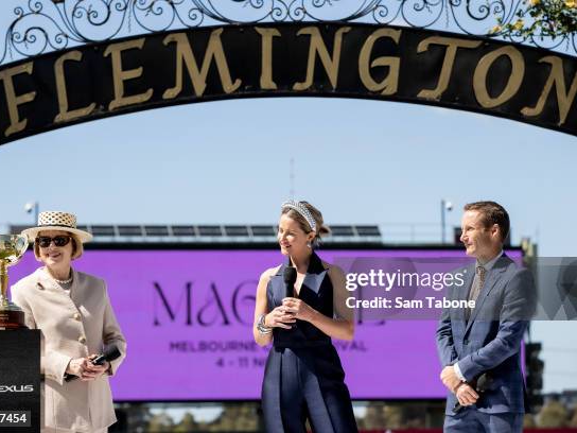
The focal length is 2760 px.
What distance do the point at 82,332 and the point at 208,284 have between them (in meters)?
28.2

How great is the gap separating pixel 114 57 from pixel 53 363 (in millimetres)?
6383

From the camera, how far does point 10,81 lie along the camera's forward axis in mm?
22614

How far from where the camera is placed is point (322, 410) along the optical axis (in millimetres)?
16517

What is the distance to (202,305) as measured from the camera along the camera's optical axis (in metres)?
45.3

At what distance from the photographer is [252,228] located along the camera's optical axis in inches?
1850

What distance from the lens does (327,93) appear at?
2258 cm

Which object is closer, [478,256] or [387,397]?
[478,256]

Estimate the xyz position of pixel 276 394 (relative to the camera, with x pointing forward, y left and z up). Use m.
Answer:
(16.52, 0.07, -1.06)

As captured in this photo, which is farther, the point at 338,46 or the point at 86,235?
the point at 338,46

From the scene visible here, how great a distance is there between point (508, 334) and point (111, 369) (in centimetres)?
241

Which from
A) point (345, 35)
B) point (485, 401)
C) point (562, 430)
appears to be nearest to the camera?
point (485, 401)

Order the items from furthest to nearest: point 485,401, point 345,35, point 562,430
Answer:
point 562,430, point 345,35, point 485,401

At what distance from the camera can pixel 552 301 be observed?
18650 millimetres

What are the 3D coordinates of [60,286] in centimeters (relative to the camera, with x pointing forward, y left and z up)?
(1695, 140, -43)

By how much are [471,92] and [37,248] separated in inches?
266

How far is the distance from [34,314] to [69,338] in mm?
258

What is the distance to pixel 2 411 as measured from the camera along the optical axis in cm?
1562

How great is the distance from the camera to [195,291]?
45337 mm

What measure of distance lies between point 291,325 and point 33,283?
1.62 metres

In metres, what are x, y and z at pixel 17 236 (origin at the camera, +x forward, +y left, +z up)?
(16.04, 1.57, -0.11)

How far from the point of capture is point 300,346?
1656cm

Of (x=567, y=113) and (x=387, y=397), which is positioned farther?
(x=387, y=397)
